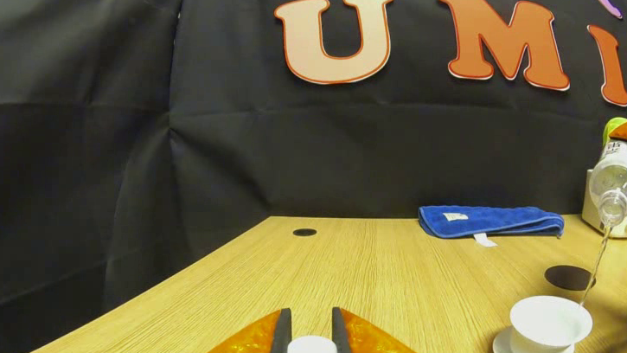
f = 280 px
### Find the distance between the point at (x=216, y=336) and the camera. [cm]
Around 22.8 cm.

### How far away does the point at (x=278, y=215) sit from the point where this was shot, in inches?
Around 31.5 in.

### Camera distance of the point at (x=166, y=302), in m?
Around 0.285 m.

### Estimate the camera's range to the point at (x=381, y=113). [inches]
Around 26.7 in.

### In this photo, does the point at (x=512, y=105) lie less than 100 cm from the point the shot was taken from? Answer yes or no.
Yes.

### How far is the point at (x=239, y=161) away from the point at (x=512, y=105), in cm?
Around 76.2 cm.

